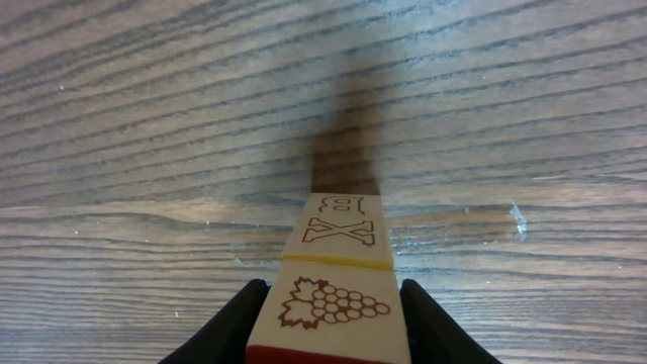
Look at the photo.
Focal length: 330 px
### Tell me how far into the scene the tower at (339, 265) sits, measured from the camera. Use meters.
Approx. 0.090 m.

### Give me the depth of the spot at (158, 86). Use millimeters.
Approx. 138 mm.

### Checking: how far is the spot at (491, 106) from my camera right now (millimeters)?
Approx. 126 mm.

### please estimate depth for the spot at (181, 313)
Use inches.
Approx. 6.8 in.

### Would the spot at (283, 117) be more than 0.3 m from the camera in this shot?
No.

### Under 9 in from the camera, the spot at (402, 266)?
Yes.

